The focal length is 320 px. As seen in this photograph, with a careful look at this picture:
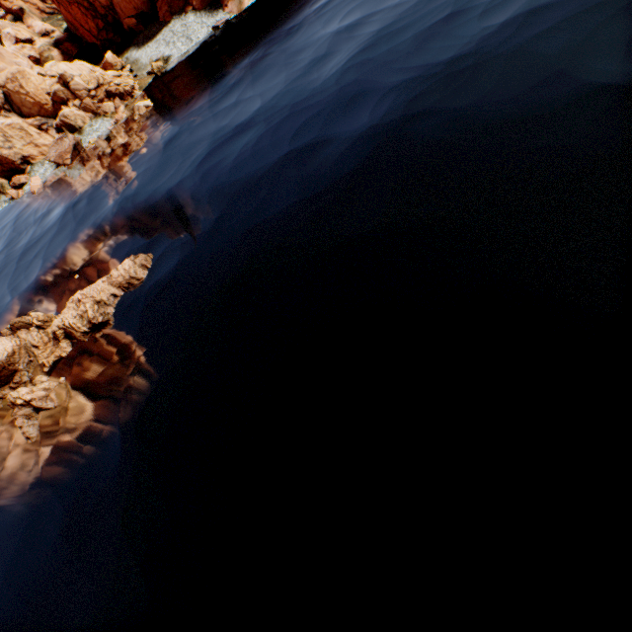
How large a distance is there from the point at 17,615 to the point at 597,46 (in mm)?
26151

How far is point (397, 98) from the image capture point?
1466 cm

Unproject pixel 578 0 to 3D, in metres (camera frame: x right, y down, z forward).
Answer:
(10.60, -12.76, 12.78)

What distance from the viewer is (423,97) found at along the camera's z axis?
45.5ft

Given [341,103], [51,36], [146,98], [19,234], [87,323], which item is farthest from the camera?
[51,36]

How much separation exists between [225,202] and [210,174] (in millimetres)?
3978

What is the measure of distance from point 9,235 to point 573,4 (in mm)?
45219

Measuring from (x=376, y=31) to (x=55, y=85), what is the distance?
40682mm

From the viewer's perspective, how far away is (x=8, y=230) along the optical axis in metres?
32.6

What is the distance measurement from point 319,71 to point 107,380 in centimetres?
2137

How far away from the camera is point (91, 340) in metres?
15.2

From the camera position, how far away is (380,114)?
14547 mm

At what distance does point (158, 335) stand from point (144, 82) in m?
44.5

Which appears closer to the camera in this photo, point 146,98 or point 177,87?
point 177,87

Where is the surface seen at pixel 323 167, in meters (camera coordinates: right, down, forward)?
(0.34, -6.77, 14.40)

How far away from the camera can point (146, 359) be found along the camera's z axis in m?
12.8

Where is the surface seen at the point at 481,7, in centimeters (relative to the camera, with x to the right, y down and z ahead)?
(823, -1535, 1572)

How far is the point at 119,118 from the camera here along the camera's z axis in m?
36.5

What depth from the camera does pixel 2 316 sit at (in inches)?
848

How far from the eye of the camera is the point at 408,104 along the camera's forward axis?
1405cm

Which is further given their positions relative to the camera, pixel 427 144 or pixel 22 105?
pixel 22 105

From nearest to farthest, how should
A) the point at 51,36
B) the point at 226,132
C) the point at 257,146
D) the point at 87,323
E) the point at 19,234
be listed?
the point at 87,323
the point at 257,146
the point at 226,132
the point at 19,234
the point at 51,36

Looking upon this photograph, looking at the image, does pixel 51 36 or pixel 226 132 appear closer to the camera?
pixel 226 132
